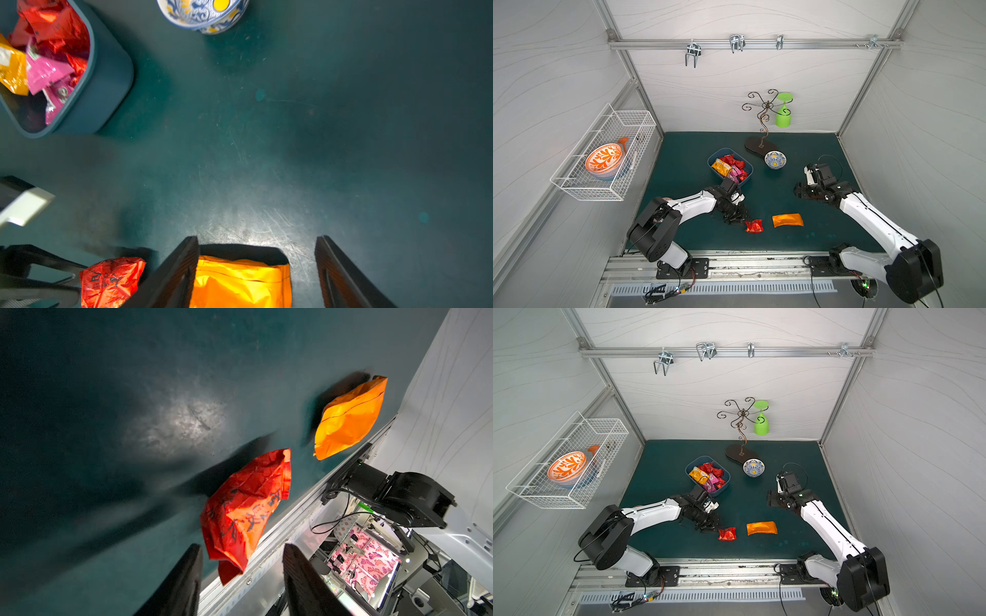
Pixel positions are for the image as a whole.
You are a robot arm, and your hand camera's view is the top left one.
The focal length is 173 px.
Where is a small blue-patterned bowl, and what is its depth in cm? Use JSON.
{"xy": [204, 13], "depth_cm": 22.8}
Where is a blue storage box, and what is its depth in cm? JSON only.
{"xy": [106, 79], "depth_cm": 22.9}
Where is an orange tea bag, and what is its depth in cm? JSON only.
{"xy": [240, 283], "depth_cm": 18.9}
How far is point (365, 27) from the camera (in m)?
0.199
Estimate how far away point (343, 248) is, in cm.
19.1
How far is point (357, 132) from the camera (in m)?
0.194
